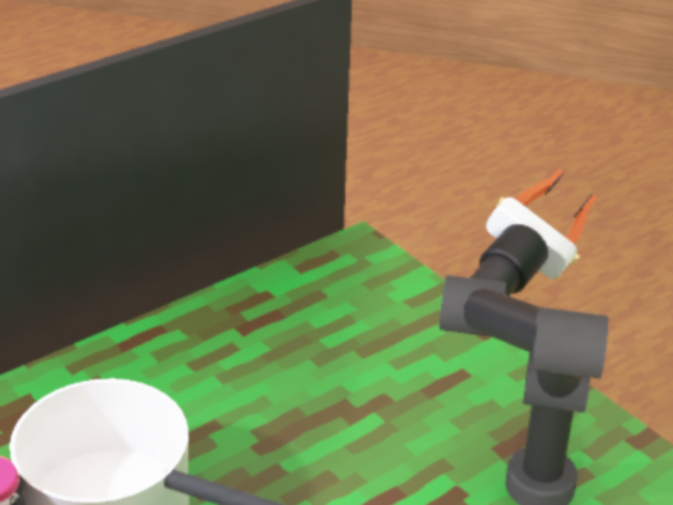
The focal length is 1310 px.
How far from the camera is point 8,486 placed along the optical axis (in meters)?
1.390

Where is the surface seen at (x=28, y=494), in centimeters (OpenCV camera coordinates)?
(-34.2, 26.8, 145.0)

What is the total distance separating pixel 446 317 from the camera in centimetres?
149.4

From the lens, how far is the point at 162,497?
1464 mm

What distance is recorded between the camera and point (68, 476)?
1.596m

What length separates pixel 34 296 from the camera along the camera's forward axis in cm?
180.4

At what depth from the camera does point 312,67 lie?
1.927 m

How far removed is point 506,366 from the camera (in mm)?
1793

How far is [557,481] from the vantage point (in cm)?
156.9

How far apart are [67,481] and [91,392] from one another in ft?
0.375

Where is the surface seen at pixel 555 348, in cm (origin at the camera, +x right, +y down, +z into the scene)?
(21.9, 9.6, 130.9)

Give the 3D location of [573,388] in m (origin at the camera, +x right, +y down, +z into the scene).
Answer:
(0.262, 0.150, 1.448)

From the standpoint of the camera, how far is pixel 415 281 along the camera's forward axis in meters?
1.944
